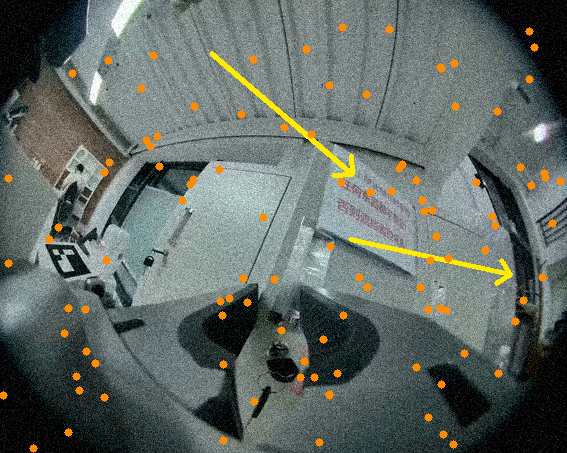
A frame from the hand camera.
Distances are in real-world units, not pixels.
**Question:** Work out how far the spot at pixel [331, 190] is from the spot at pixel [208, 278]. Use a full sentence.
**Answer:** The Euclidean distance from the spot at pixel [331, 190] to the spot at pixel [208, 278] measures 10.0 inches.

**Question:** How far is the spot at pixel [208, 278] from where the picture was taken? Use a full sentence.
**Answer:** From where the picture was taken, the spot at pixel [208, 278] is about 8.9 inches away.

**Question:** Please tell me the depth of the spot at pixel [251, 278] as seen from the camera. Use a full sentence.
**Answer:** The spot at pixel [251, 278] is at a depth of 8.6 inches.

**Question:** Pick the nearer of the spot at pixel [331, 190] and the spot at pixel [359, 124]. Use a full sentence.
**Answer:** Between the spot at pixel [331, 190] and the spot at pixel [359, 124], the lens is nearest to the spot at pixel [331, 190].

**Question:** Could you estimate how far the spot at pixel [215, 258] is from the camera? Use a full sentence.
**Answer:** The distance from the camera to the spot at pixel [215, 258] is 9.6 inches.

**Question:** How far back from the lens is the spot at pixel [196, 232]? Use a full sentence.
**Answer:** From the lens, the spot at pixel [196, 232] is about 10.9 inches away.

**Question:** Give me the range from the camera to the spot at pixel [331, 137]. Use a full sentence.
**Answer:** The distance between the lens and the spot at pixel [331, 137] is 38.0 inches.

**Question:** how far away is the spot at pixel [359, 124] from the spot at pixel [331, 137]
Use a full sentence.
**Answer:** The segment joining the spot at pixel [331, 137] and the spot at pixel [359, 124] has a length of 12.7 inches.

